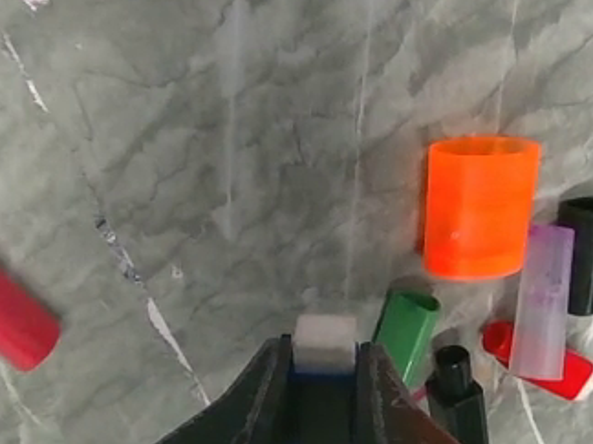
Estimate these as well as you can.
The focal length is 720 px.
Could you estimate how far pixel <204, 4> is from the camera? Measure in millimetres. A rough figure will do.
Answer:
142
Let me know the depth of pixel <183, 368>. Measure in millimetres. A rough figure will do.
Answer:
167
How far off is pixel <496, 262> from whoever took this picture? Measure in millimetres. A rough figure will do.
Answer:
164
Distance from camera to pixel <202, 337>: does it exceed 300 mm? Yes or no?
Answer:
No
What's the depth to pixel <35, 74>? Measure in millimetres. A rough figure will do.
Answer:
138
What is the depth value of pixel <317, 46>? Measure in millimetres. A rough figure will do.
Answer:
151
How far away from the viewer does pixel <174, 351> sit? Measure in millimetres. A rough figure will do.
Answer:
165
